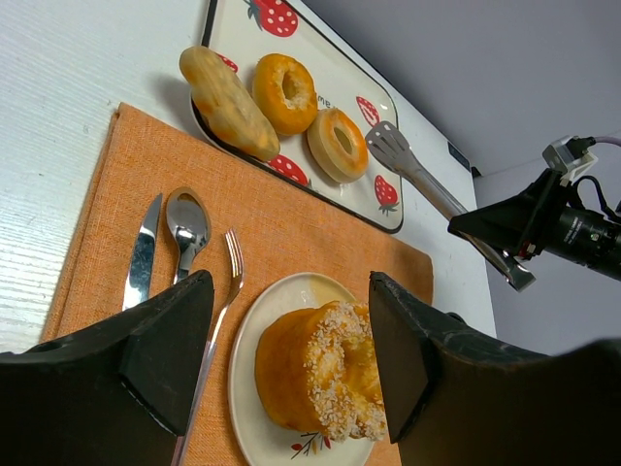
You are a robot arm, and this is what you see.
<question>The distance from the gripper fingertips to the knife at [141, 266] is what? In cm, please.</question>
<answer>about 18.0cm</answer>
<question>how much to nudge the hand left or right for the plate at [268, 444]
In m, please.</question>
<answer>left 0.024m</answer>
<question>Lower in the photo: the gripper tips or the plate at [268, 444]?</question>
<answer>the plate at [268, 444]</answer>
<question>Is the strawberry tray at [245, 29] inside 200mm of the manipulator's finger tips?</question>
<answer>no</answer>
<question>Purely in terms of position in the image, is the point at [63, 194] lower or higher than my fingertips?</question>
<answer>higher</answer>
